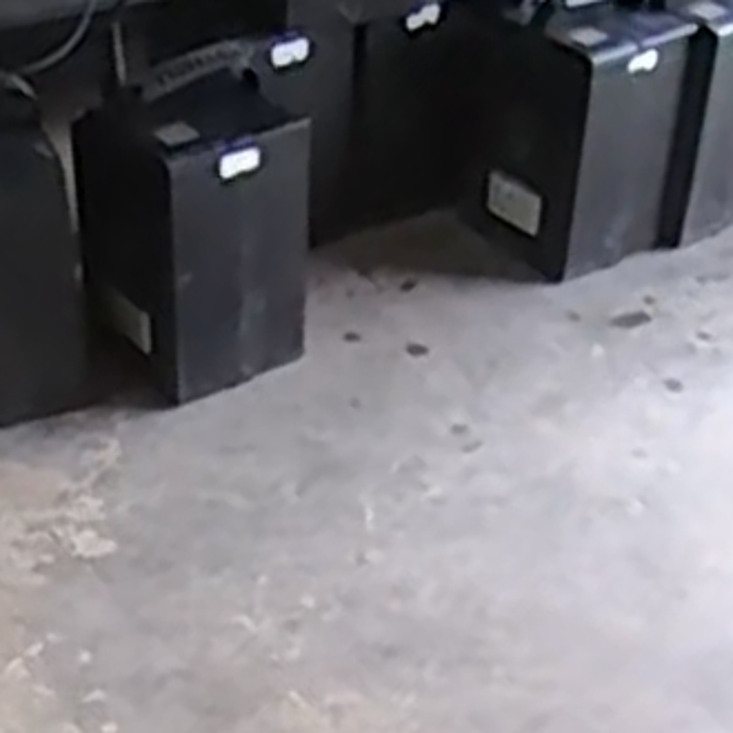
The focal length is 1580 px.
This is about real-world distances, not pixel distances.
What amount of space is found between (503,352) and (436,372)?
0.258ft

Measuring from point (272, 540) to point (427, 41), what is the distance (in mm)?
618

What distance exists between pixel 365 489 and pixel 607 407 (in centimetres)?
27.1

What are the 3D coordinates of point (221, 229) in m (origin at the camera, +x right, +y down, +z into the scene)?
(-0.131, -0.123, 1.423)

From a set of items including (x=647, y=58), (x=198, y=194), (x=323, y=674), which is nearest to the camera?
(x=323, y=674)

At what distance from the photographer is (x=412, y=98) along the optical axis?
1697mm

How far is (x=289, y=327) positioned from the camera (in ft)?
5.025

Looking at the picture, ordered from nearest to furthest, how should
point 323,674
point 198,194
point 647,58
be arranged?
point 323,674
point 198,194
point 647,58

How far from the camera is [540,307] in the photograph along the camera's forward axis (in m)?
1.654

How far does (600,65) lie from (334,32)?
27.1 cm

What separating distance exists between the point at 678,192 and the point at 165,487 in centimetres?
67.5

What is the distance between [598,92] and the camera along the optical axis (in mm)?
1596

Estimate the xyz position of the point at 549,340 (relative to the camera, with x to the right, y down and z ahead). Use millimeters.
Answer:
(186, -25, 1608)

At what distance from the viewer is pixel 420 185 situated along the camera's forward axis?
68.12 inches

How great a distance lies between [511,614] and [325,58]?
0.640 metres

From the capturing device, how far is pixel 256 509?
1.373m

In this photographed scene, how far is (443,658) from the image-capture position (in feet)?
4.085

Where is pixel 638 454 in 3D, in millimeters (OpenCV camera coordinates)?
(253, 82, 1472)

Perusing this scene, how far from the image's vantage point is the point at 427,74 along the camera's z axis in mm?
1683

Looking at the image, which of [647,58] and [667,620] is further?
[647,58]

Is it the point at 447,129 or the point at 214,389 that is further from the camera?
the point at 447,129

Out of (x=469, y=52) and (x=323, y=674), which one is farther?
(x=469, y=52)

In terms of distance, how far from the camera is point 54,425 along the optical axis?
1.457 meters
